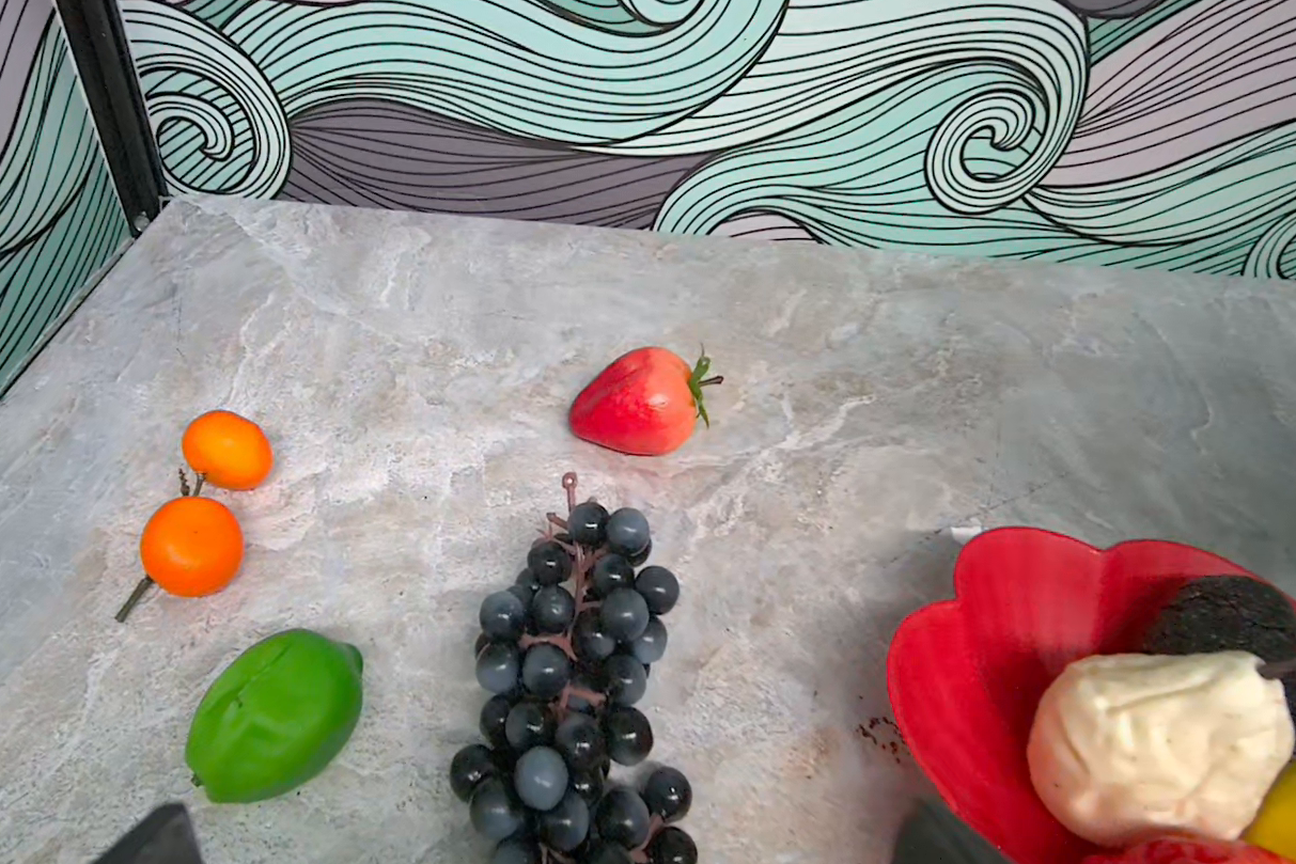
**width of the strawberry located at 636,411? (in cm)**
7.1

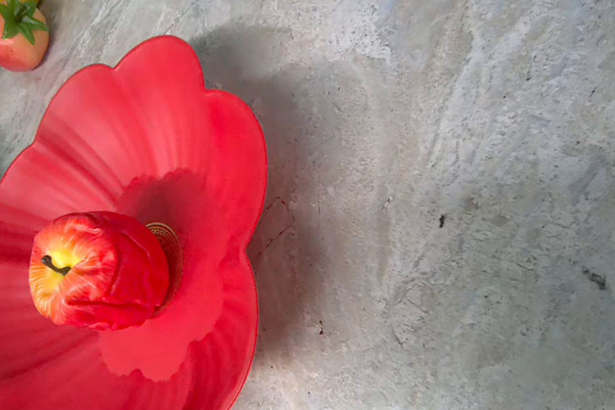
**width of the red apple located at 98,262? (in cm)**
7.5

